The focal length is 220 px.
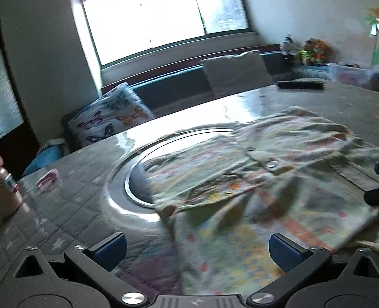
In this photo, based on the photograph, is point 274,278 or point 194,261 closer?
point 274,278

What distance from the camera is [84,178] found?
42.7 cm

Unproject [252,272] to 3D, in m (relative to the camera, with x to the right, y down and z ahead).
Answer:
(0.045, 0.085, 0.138)

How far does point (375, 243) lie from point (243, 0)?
342.2 cm

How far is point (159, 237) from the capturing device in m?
0.219

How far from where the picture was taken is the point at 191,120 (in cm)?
56.3

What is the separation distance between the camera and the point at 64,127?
1808 mm

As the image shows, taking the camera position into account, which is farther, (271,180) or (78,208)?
(78,208)

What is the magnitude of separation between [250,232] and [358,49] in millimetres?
2005

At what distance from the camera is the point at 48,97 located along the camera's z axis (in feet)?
5.863

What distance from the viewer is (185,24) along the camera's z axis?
2.569 m

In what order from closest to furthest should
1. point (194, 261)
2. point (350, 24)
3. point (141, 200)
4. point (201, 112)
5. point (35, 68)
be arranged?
point (194, 261) < point (141, 200) < point (201, 112) < point (350, 24) < point (35, 68)

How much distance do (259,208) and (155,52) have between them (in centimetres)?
268.1

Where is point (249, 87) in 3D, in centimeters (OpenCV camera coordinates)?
(54.1, -62.7, 191.8)

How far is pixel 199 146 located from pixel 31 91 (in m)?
2.149

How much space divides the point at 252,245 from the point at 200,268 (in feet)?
0.154

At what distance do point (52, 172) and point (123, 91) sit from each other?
1404 mm

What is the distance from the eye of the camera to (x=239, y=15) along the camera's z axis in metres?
2.650

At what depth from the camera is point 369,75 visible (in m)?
1.103

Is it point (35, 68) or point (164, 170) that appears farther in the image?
point (35, 68)

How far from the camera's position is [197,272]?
0.514ft

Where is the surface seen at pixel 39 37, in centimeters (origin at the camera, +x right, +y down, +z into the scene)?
(-144.0, -117.5, 155.0)

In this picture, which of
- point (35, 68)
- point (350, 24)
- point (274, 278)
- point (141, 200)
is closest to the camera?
point (274, 278)
